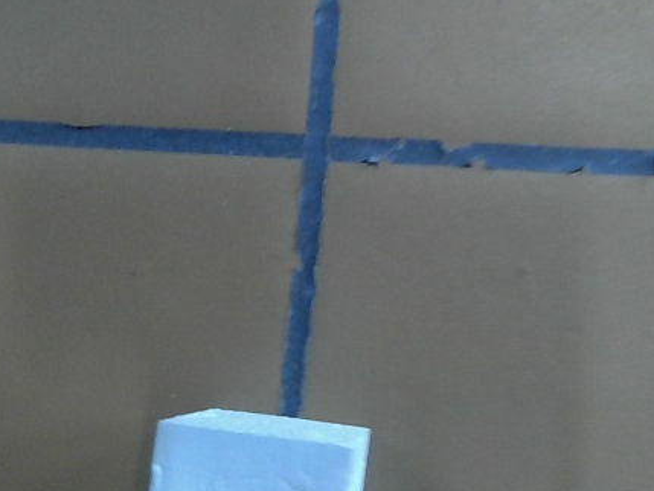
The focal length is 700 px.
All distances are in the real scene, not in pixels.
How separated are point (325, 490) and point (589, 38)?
0.619ft

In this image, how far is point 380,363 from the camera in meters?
0.258

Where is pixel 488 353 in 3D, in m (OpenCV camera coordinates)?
(0.058, 0.039, 0.254)

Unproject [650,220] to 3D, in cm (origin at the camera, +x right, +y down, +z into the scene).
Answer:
(11.6, -0.9, 25.3)

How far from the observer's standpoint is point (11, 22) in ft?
0.952

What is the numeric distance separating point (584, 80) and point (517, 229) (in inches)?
2.42

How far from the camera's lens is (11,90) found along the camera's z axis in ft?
0.941

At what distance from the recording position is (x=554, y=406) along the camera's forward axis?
24.9 cm

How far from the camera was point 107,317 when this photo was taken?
10.67 inches

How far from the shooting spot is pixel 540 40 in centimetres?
26.6

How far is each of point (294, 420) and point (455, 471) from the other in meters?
0.060

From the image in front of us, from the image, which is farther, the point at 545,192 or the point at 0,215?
the point at 0,215

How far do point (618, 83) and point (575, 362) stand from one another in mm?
104

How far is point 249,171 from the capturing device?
10.70 inches

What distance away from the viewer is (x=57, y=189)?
0.280 meters

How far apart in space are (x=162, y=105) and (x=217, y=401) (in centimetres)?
11.7

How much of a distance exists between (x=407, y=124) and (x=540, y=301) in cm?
8.2

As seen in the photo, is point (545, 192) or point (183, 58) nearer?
point (545, 192)

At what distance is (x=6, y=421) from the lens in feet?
0.889

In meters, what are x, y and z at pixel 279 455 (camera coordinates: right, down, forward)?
(-0.013, 0.058, 0.195)

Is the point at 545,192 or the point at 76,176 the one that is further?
the point at 76,176
